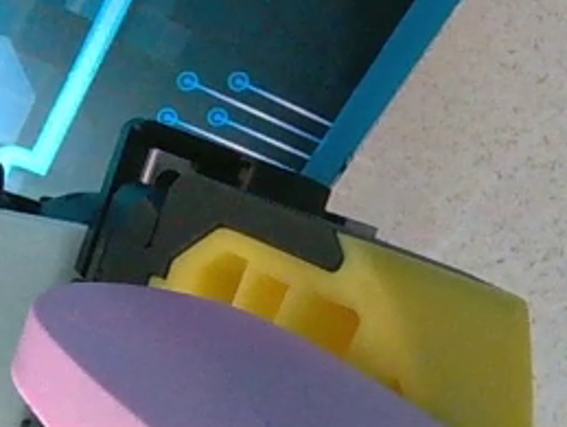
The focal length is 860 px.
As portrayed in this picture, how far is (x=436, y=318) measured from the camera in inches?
4.50

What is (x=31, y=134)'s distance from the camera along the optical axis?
0.713 m

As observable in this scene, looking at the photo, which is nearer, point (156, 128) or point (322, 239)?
point (322, 239)

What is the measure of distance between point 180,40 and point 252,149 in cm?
12.1

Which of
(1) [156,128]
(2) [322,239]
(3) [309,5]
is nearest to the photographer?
(2) [322,239]

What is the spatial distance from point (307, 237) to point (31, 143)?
634 millimetres

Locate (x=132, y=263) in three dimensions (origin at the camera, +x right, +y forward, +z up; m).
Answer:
(-0.026, 0.148, -0.009)

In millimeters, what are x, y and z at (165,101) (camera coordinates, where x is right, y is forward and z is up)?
(-99, 724, 92)

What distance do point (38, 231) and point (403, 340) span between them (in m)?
0.089

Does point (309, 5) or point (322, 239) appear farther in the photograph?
point (309, 5)

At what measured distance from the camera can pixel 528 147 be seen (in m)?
0.534

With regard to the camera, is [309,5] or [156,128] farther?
[309,5]

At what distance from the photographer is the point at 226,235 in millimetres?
133

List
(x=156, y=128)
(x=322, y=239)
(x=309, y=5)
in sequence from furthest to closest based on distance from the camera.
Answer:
1. (x=309, y=5)
2. (x=156, y=128)
3. (x=322, y=239)

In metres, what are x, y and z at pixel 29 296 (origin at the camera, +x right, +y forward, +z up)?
(-0.051, 0.171, -0.017)

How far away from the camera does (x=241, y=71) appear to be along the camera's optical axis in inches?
28.50

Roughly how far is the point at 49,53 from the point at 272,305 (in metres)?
0.597

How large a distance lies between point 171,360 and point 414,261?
0.146ft

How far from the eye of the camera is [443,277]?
11.9 centimetres

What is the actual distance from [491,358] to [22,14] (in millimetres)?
610

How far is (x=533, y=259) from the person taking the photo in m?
0.497

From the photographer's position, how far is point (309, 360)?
9.5 centimetres

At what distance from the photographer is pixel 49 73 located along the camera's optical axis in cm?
68.7
